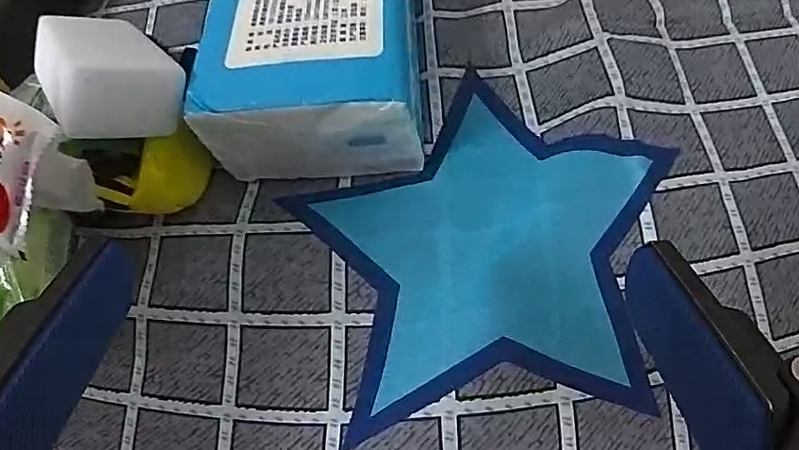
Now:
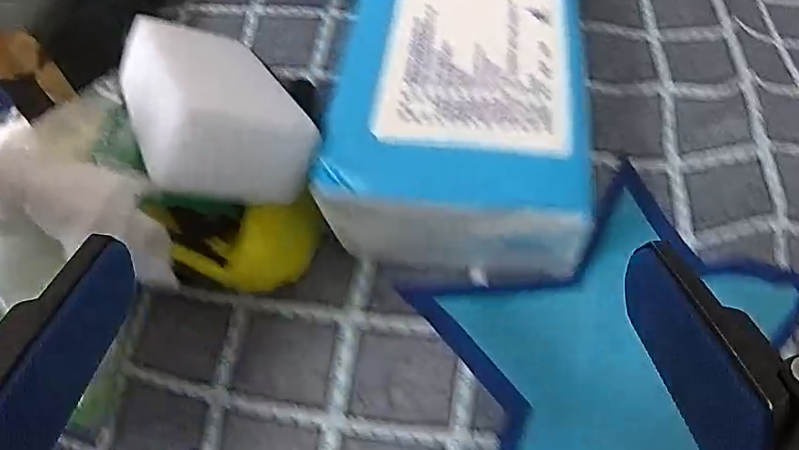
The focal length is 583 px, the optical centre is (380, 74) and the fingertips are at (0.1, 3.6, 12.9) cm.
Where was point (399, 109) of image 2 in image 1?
[246, 46]
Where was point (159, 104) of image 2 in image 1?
[58, 71]
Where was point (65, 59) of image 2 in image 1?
[1, 66]
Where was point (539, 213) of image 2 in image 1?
[361, 106]
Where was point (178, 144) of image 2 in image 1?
[74, 98]
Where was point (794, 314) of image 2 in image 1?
[649, 182]
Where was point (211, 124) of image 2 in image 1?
[97, 77]
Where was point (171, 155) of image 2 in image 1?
[71, 108]
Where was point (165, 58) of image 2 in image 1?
[58, 36]
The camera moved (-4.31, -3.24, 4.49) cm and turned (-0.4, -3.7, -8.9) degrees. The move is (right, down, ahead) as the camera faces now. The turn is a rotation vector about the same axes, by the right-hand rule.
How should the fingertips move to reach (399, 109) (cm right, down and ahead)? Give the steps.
In image 1: (246, 46)
Lens distortion: small
Without the rotation = (246, 46) rotated by (0.4, 3.7, 8.9) degrees = (291, 25)
Parallax in x = 291 - 399 = -108 px
Pixels from centre = 291 - 380 = -89 px
Depth = (focal length * move right - pixels from centre * move ahead) / parallax = (583 * (-4.31) - (-89) * 4.49) / (-108) = (-2512.73 - (-399.61)) / (-108) = -2113.12 / (-108) = 19.6 cm
Right of the camera = (x - centre x) * depth / focal length = (399 - 380) * 19.6 / 583 = 0.6 cm
Down from the camera = (y - centre y) * depth / focal length = (109 - 74) * 19.6 / 583 = 1.2 cm
Offset = (right, down, depth) - fingertips = (0.6, 1.2, 19.6) - (0.1, 3.6, 12.9) = (0.5, -2.4, 6.7) cm
If I closed now, would that point be between the fingertips? no
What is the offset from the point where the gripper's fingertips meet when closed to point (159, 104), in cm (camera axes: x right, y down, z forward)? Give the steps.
In image 1: (58, 71)
Lens distortion: too large to triangulate
Estimated depth: about 17.1 cm
Right of the camera: about -6.8 cm
Down from the camera: about 0.9 cm
Offset = (right, down, depth) - fingertips = (-6.8, 0.9, 17.1) - (0.1, 3.6, 12.9) = (-6.9, -2.7, 4.2) cm
If I closed now, would that point be between the fingertips? no
